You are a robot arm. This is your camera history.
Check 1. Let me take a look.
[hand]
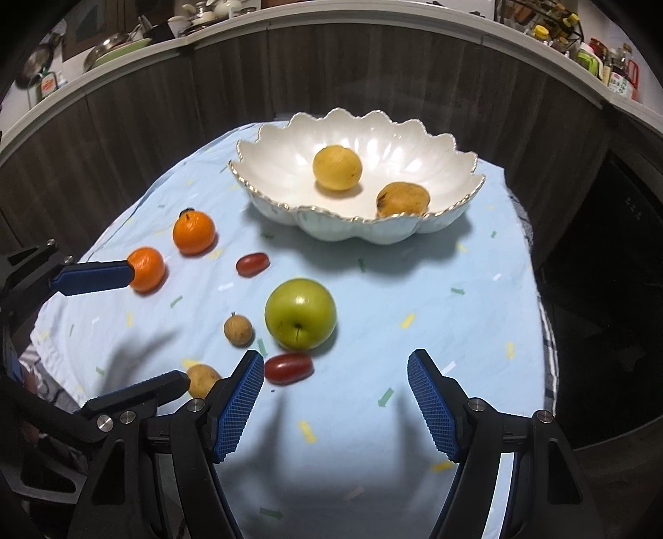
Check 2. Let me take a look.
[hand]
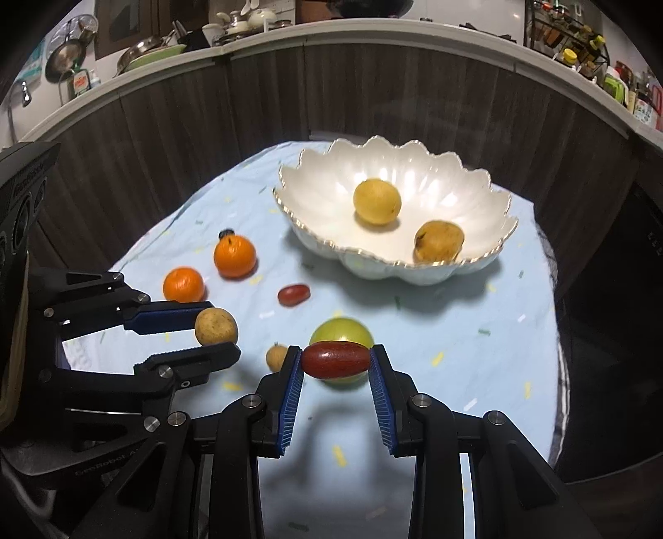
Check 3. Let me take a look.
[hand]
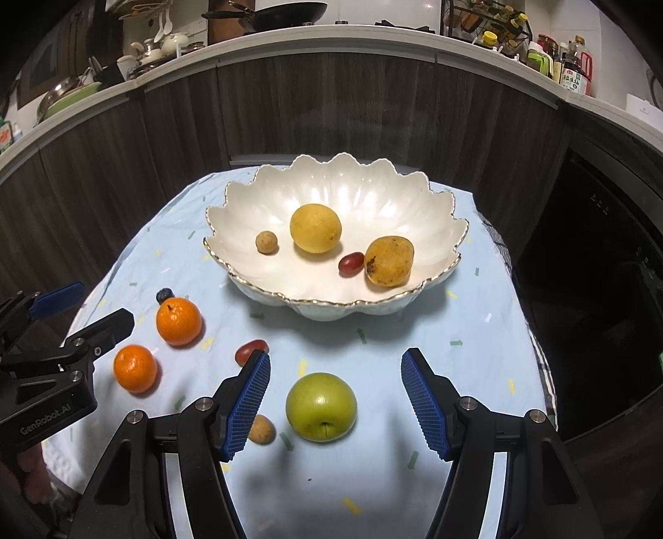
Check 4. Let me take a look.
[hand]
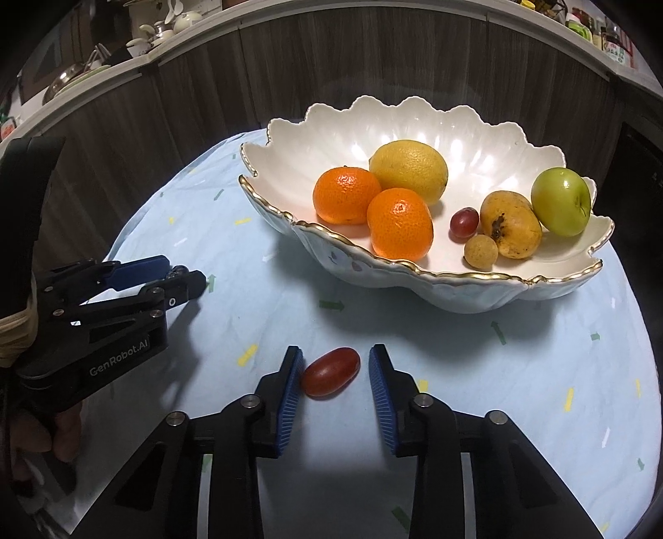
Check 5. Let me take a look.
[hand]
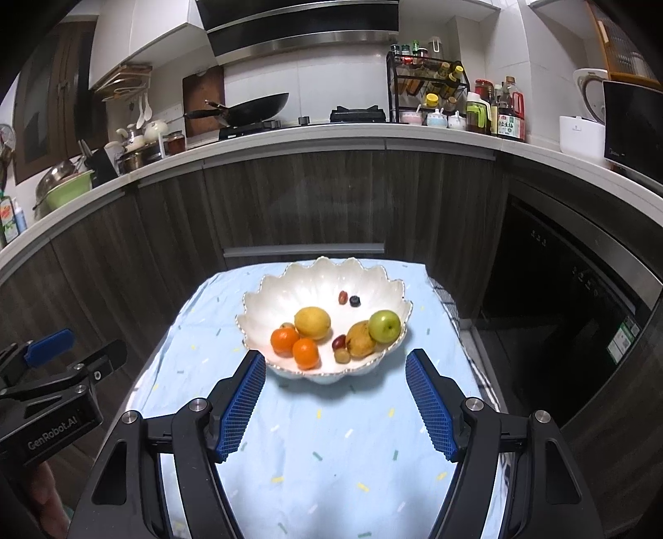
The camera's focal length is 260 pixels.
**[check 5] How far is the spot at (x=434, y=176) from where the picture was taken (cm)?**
~66.9 cm.

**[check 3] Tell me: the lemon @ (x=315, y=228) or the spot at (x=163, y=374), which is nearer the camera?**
The spot at (x=163, y=374).

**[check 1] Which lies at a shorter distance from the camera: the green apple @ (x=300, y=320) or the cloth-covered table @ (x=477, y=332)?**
The green apple.

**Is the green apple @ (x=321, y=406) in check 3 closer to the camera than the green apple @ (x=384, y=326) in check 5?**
Yes.

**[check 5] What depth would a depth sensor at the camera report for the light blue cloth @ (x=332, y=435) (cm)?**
~28.1 cm.

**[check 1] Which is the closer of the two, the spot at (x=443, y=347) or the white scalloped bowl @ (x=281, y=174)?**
The spot at (x=443, y=347).

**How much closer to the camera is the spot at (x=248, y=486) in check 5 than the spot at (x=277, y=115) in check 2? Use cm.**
52.0 cm.

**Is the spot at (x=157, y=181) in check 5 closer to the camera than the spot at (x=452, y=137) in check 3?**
No.

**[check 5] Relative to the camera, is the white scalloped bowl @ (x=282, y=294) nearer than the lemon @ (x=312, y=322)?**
No.

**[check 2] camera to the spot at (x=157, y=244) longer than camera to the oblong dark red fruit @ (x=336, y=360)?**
Yes.

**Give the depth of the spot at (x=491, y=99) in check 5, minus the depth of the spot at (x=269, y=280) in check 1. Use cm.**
45.4 cm.

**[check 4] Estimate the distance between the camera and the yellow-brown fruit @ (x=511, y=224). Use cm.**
~12.6 cm.

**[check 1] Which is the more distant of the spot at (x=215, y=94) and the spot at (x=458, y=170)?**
The spot at (x=215, y=94).

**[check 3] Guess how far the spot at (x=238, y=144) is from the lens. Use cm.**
~65.3 cm.

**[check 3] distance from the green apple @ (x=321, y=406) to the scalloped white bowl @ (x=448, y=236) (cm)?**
~20.5 cm.

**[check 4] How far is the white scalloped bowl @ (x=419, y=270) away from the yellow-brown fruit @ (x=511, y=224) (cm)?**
~9.3 cm.

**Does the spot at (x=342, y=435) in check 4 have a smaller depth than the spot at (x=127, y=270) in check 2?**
Yes.

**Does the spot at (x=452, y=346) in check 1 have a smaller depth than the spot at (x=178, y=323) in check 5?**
Yes.

